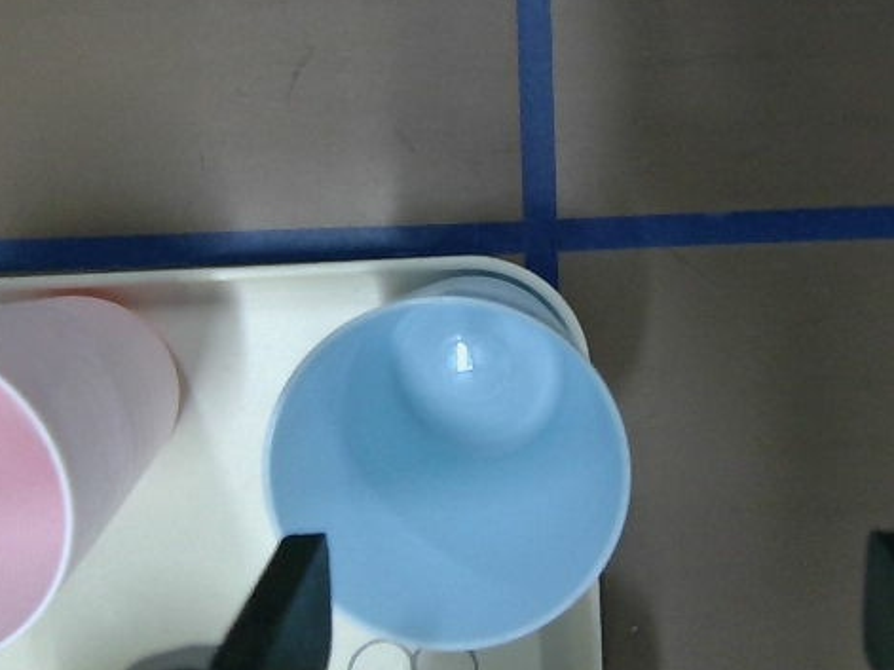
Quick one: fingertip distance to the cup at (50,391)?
About 126 mm.
